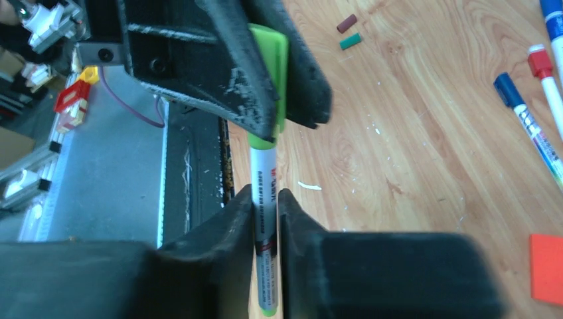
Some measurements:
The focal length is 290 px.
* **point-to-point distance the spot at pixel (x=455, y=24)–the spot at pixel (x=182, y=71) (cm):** 37.3
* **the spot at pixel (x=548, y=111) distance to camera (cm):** 26.9
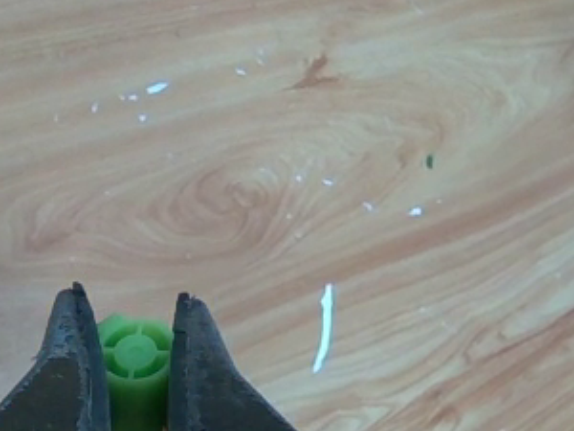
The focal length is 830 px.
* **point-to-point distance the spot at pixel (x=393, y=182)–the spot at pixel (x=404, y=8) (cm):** 8.2
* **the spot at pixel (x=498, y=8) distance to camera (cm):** 41.9
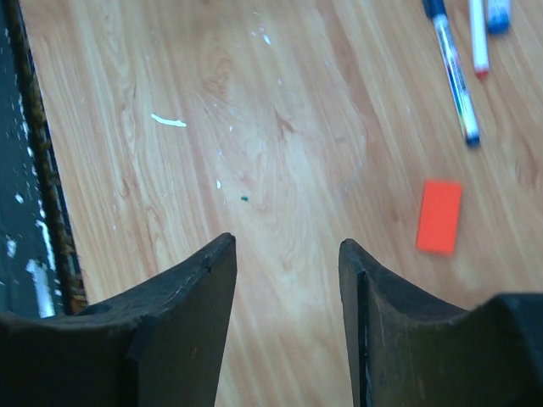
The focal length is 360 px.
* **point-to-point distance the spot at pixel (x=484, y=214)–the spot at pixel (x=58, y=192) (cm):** 35.3
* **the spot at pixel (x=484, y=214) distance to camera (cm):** 25.0
